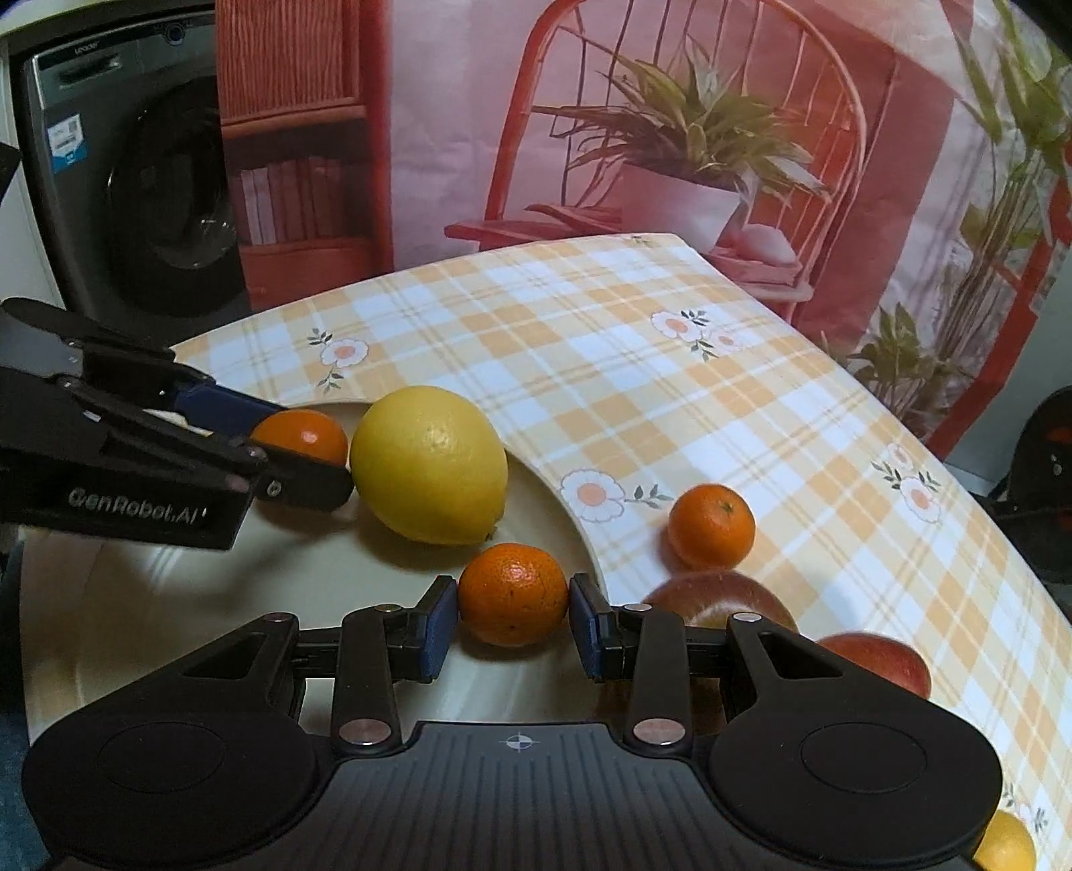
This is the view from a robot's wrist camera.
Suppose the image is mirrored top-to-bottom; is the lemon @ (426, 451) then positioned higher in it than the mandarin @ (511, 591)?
No
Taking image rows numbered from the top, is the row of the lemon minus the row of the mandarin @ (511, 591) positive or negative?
Negative
